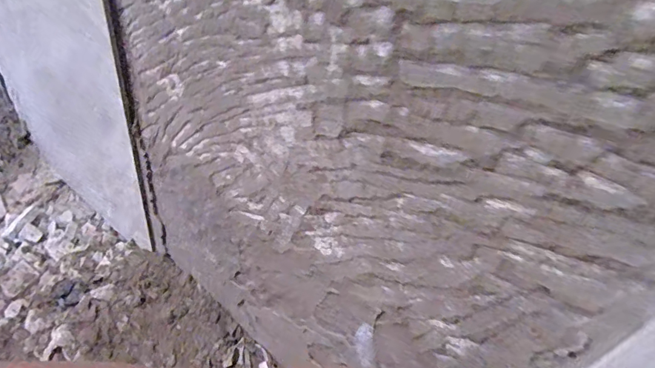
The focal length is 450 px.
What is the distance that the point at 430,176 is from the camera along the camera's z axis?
0.370 m

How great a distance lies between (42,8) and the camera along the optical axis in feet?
3.069

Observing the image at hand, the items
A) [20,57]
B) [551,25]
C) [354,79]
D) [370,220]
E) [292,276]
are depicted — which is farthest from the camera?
[20,57]

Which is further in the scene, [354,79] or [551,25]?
[354,79]

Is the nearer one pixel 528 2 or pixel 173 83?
pixel 528 2

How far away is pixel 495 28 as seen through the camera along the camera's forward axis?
0.287 metres

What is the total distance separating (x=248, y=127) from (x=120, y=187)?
0.641m

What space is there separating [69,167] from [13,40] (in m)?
0.327

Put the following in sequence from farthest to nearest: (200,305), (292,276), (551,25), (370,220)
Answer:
1. (200,305)
2. (292,276)
3. (370,220)
4. (551,25)

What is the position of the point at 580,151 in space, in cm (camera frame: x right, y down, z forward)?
(15.3, -2.0, 29.2)

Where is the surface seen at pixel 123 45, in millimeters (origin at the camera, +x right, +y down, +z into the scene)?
(-272, -185, 569)

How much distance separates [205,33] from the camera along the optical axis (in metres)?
0.455

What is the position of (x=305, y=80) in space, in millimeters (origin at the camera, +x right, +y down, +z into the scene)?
(-21, -93, 403)

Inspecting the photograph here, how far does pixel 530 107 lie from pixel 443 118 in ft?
0.193

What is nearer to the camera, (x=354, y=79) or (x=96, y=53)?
(x=354, y=79)

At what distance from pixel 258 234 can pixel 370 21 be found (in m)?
0.344

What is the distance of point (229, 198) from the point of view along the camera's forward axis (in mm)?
596

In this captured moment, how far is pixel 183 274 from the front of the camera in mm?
805

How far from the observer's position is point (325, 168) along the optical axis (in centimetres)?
44.0

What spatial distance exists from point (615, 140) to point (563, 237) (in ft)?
0.264

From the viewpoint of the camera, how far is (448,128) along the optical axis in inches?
13.35

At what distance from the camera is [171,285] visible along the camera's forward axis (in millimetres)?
788

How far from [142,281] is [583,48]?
2.490ft
